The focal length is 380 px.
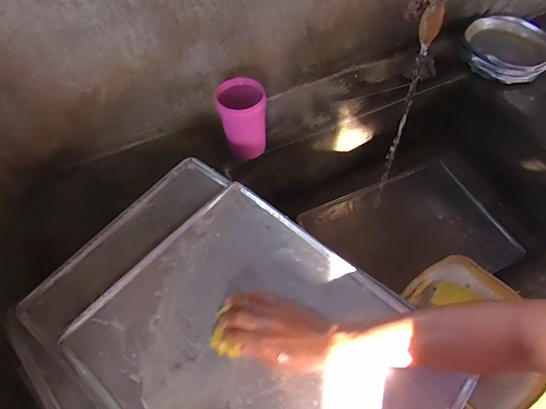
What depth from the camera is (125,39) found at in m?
0.62

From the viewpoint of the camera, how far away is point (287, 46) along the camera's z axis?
2.518ft

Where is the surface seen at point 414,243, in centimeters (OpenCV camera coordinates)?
(34.0, 9.5, 88.7)

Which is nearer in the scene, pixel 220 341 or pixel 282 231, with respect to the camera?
pixel 220 341

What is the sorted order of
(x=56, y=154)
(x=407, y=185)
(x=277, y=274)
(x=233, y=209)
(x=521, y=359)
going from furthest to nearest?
(x=407, y=185) > (x=56, y=154) > (x=233, y=209) > (x=277, y=274) > (x=521, y=359)

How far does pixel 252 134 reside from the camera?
718 mm

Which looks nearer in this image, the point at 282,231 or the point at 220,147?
the point at 282,231

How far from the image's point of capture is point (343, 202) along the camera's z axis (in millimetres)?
939

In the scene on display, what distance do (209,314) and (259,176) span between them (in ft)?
1.20

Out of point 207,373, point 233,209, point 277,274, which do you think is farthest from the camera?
point 233,209

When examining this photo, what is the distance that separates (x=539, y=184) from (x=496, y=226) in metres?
0.14

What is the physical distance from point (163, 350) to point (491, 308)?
1.265 ft

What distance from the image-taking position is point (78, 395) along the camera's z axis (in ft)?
1.52

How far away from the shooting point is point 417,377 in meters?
0.45

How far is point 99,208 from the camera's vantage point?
28.82 inches

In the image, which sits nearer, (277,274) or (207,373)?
(207,373)

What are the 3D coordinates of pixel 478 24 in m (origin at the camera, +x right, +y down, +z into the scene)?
(0.495, -0.433, 0.874)

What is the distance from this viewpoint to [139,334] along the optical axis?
0.50m

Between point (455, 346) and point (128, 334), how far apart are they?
15.48 inches

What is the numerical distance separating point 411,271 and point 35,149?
81.5cm

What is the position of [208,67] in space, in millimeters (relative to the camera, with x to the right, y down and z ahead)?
(-121, -260, 718)

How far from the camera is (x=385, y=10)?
0.78 metres

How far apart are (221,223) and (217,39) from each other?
0.35m
